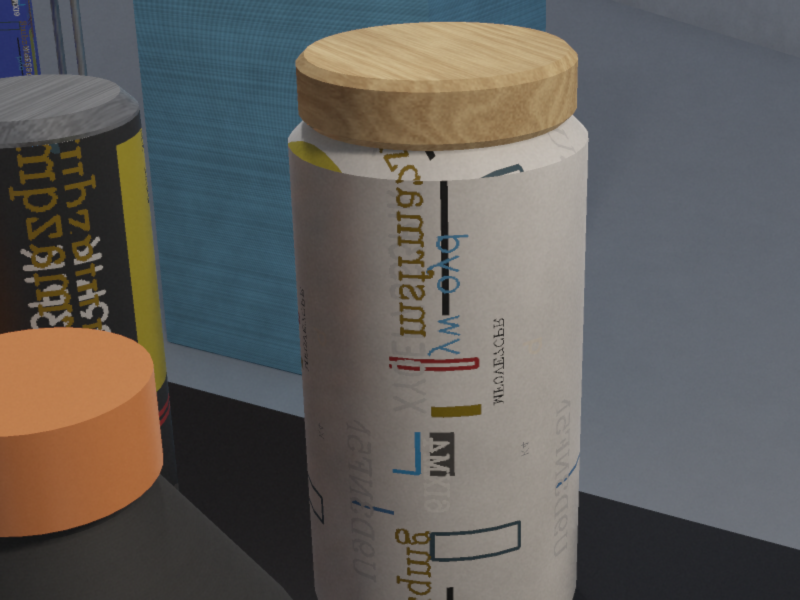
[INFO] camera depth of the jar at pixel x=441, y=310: 29.5 cm
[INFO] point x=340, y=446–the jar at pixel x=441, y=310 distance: 4.6 cm
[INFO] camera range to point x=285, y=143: 186.0 cm
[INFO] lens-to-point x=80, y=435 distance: 15.5 cm
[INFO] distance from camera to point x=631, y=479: 170.0 cm
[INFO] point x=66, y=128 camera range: 30.9 cm
